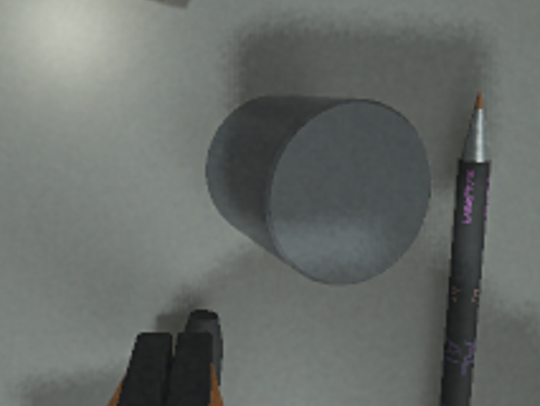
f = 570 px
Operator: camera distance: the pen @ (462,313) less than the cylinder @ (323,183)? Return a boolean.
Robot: false
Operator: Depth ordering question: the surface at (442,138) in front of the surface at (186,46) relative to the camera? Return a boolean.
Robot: false
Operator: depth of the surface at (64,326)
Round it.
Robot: 12 centimetres
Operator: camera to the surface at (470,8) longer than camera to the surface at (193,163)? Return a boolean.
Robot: true
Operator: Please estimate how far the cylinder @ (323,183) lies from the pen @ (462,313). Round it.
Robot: 8 centimetres
